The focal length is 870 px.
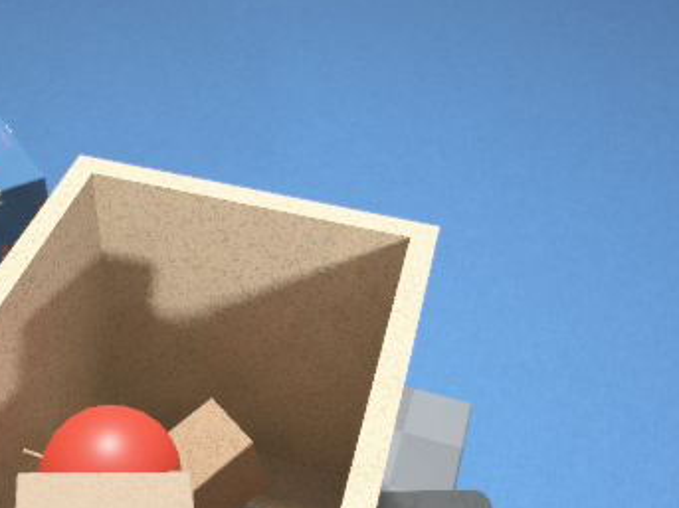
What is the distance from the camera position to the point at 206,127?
2558 millimetres

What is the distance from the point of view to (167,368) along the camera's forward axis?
1.839 ft

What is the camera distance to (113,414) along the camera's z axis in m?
0.381

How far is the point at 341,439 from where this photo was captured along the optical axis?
569 millimetres

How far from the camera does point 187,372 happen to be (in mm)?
559

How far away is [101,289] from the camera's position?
20.35 inches

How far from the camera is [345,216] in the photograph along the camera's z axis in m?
0.460

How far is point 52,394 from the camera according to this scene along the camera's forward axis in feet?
1.536

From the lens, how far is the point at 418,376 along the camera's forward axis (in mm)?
1909
